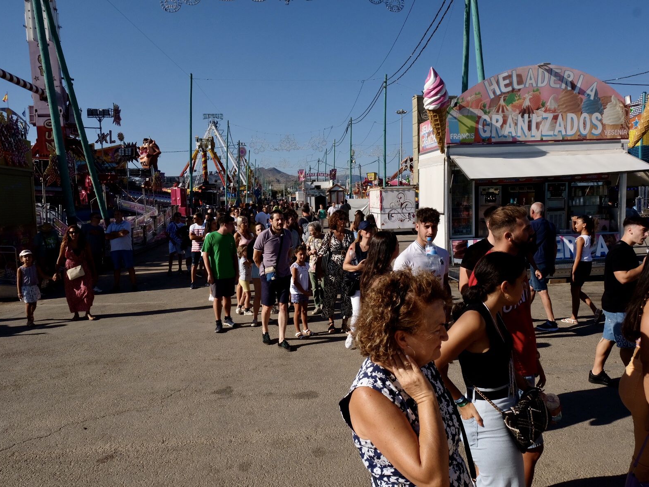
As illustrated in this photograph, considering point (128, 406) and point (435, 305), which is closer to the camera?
point (435, 305)

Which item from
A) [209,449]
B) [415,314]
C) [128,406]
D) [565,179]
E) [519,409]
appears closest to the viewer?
[415,314]

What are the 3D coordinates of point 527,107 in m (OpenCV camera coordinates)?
(4.63, -3.08, 10.79)

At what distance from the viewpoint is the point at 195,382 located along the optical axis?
5012mm

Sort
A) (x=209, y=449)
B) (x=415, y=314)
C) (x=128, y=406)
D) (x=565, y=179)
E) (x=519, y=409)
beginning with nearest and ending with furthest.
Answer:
(x=415, y=314)
(x=519, y=409)
(x=209, y=449)
(x=128, y=406)
(x=565, y=179)

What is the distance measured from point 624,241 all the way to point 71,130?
3102 cm

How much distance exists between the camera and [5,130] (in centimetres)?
1072

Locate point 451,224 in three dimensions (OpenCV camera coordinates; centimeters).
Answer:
(299, -44, 1122)

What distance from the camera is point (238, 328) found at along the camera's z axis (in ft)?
23.4

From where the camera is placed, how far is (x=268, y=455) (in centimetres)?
354

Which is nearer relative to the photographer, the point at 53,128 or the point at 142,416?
the point at 142,416

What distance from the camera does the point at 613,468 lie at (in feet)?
10.6

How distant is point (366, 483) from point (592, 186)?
10.9 meters

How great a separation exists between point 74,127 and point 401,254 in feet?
97.3

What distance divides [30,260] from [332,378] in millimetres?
5372

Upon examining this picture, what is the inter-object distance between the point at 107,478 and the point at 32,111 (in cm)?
3189

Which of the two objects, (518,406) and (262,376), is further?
(262,376)

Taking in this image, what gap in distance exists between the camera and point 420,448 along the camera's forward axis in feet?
4.87

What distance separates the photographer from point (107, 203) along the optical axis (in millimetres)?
27545

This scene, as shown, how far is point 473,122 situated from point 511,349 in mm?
9265

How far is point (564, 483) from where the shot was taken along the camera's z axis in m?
3.08

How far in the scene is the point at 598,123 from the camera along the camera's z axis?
10863 millimetres

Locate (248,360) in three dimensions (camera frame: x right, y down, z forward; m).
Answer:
(-0.90, 1.39, 5.67)
